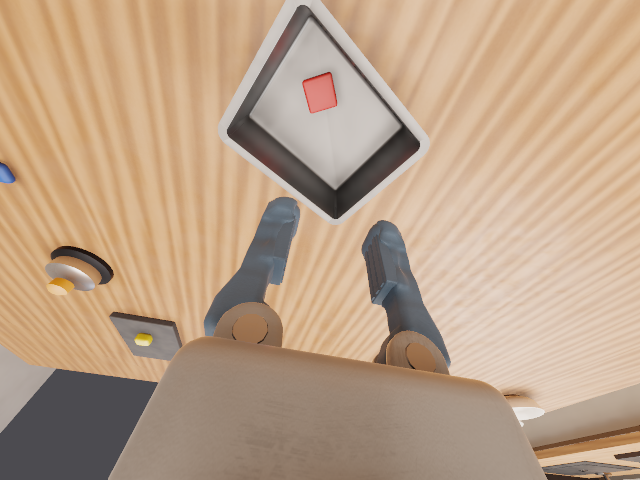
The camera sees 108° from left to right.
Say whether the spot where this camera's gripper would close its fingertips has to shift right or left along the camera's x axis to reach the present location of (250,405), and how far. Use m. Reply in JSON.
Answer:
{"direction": "left", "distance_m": 0.018}

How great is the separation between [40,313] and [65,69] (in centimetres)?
72.4

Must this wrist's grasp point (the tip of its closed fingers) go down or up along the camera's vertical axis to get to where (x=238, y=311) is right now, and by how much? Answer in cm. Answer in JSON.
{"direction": "down", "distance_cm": 2.7}

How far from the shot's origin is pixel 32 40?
0.841ft

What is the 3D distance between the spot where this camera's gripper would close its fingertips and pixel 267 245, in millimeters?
44

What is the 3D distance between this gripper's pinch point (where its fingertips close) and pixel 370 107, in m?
0.23

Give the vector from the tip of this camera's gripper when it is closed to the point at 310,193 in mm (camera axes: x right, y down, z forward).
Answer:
(-18, -51, 165)

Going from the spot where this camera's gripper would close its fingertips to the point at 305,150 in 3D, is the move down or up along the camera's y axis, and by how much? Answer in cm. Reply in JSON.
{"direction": "up", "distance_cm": 11.5}

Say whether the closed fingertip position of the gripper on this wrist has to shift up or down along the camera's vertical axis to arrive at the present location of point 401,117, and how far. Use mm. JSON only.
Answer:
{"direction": "up", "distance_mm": 107}

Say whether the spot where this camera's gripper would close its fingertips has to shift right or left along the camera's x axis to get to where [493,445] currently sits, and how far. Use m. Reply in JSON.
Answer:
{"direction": "right", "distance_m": 0.025}

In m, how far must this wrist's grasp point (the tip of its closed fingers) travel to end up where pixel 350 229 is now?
0.28

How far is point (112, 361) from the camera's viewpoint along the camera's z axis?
2.739ft

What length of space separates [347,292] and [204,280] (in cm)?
31.7

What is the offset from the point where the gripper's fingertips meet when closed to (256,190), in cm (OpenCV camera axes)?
(-10.6, -7.1, 23.9)

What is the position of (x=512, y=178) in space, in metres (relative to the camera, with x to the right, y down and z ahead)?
(0.273, -0.087, 0.328)

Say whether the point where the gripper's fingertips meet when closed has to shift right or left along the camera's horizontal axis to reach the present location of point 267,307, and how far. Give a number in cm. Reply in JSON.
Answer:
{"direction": "left", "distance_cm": 2.2}

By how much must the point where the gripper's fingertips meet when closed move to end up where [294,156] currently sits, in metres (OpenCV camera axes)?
(-0.042, -0.109, 0.196)

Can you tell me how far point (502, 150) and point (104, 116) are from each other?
52.5 cm

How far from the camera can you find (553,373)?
716 millimetres

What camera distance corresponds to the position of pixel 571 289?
469 millimetres
